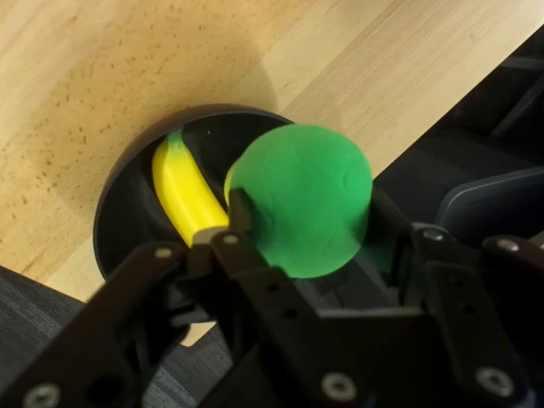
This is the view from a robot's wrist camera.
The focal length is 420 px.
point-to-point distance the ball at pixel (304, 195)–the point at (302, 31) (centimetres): 18.1
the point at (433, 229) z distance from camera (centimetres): 13.7
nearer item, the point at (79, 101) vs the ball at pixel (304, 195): ball at pixel (304, 195)
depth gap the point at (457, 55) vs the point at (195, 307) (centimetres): 22.5
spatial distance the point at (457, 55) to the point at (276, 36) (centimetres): 15.6
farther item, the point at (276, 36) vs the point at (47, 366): point at (276, 36)
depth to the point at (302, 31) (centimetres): 28.9
